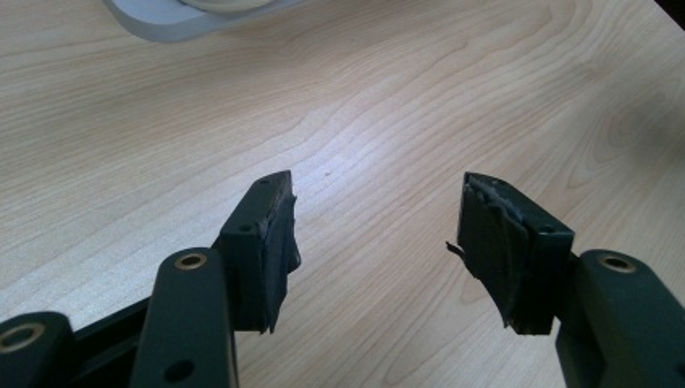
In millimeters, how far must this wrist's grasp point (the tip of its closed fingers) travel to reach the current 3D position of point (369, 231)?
71

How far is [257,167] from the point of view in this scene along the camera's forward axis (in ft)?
0.57

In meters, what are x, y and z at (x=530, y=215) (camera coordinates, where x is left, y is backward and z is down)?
(-0.041, -0.076, 0.005)

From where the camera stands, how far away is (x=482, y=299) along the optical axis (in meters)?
0.18

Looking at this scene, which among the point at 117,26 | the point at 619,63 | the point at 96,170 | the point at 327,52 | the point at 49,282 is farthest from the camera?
the point at 619,63

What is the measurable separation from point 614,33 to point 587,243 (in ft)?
0.87

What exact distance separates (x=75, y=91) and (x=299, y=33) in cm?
12.4

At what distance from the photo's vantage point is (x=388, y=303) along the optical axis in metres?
0.17

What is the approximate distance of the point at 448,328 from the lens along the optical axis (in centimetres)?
17.3

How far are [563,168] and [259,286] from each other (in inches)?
9.78

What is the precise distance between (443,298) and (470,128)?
11.6cm

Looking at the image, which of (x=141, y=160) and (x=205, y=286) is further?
(x=141, y=160)

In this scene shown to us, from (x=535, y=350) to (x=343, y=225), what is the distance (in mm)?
122

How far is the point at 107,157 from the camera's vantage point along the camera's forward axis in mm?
154

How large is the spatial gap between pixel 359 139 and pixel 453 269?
0.09m

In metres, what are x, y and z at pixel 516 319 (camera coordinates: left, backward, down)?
(-0.039, -0.078, 0.028)

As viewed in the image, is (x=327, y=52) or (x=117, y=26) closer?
(x=117, y=26)

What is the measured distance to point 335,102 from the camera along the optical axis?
0.20 m

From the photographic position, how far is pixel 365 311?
6.43 inches

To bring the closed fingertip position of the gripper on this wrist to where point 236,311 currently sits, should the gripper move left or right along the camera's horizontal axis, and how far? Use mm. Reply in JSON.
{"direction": "left", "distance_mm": 33}

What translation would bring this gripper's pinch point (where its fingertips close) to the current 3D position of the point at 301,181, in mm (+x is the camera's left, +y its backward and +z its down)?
(31, -67, -8)

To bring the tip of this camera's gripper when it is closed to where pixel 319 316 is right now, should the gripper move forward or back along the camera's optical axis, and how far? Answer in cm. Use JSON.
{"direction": "forward", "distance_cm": 4.4}

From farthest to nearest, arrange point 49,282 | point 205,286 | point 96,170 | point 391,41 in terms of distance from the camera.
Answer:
1. point 391,41
2. point 96,170
3. point 49,282
4. point 205,286

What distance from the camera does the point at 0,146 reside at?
0.14m

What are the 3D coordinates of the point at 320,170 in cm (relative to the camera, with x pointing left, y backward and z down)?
(1.2, -18.5, -1.2)

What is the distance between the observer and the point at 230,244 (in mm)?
72

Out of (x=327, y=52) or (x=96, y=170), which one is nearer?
(x=96, y=170)
